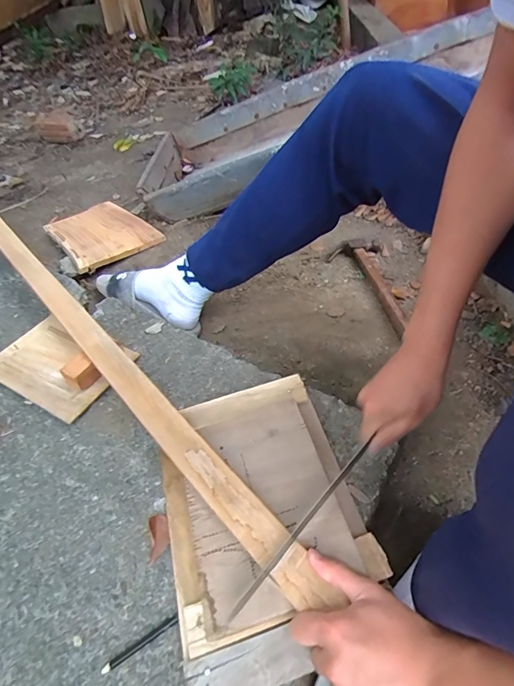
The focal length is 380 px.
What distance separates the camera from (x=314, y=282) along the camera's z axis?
0.842 meters

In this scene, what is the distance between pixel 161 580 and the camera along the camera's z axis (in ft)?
1.366

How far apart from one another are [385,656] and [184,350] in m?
0.470

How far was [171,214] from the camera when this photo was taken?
1.058 meters

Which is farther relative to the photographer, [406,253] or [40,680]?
[406,253]

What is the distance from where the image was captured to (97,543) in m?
0.450

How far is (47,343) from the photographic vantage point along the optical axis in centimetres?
66.4

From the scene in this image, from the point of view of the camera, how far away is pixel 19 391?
1.990 feet

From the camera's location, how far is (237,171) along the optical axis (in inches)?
36.65

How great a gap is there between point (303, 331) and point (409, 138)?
1.249 feet

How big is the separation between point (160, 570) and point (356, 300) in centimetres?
58.8

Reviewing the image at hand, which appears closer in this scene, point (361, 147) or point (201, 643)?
point (201, 643)

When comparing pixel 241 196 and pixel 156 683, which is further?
pixel 241 196

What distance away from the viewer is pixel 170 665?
1.209ft

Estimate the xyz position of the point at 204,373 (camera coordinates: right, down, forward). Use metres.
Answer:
(-0.084, 0.048, 0.602)

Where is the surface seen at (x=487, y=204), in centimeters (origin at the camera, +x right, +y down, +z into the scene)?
(22.2, -13.4, 36.6)

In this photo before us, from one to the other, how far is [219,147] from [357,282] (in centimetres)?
70.0

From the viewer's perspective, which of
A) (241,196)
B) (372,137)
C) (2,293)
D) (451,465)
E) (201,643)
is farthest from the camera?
(2,293)

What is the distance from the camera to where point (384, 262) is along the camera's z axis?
2.835ft

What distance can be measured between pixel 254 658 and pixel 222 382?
333mm

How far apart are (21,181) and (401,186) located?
163.1 centimetres

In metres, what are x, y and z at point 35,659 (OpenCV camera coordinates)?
(-0.223, 0.319, 0.382)

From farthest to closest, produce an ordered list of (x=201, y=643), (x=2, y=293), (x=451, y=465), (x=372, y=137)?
1. (x=2, y=293)
2. (x=451, y=465)
3. (x=372, y=137)
4. (x=201, y=643)
